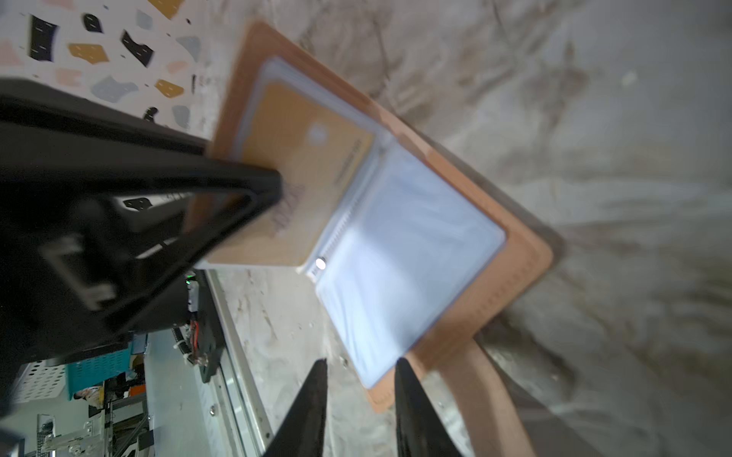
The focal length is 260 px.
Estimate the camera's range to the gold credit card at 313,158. Approx. 4.5 inches.
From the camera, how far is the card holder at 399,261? Approx. 4.6 inches.
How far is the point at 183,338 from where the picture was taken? Approx. 13.7 inches.
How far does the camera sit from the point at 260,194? Approx. 4.0 inches.
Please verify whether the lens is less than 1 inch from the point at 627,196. No.
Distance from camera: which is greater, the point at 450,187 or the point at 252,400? The point at 252,400.
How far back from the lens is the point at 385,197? Approx. 4.8 inches.
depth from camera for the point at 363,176 Approx. 5.2 inches.
